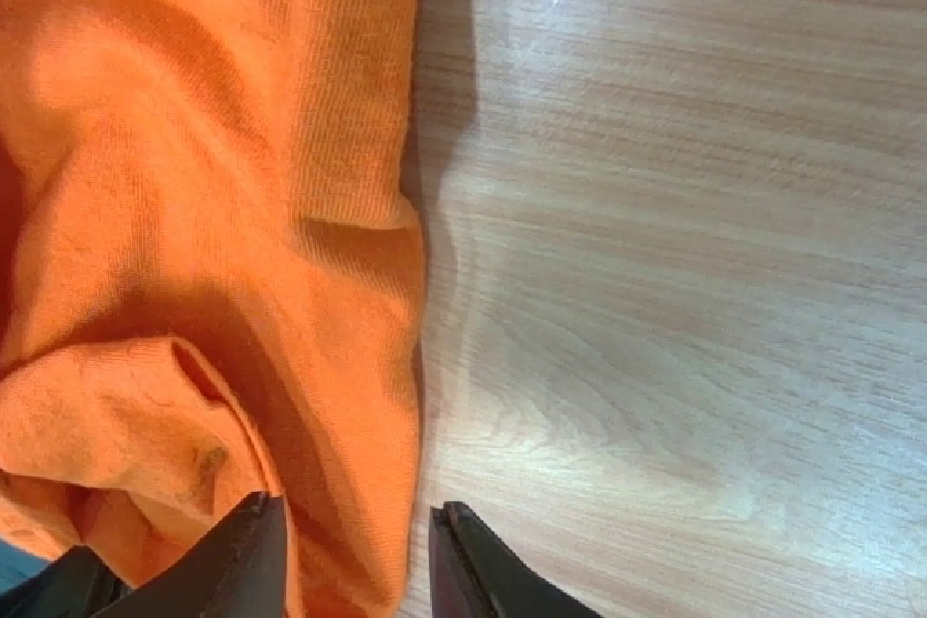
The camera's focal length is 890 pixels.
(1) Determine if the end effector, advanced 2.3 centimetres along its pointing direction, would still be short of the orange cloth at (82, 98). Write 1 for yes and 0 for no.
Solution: 1
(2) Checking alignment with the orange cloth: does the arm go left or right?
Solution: Left
